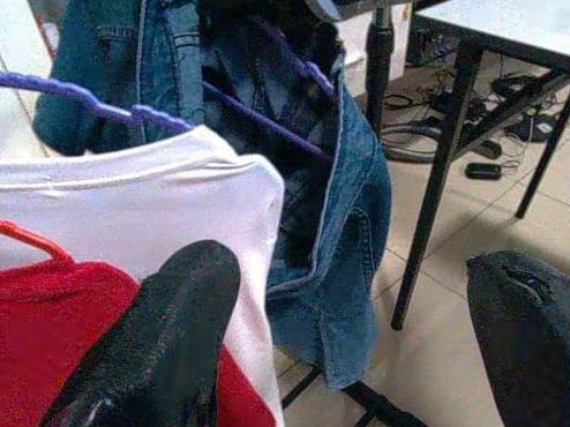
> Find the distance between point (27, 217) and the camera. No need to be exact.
29cm from the camera.
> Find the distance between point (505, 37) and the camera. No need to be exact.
58cm from the camera.
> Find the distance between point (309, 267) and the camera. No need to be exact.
42cm from the camera.
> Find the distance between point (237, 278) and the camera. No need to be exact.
10cm from the camera.
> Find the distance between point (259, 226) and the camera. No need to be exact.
31cm from the camera.
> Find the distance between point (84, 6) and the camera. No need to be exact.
39cm from the camera.
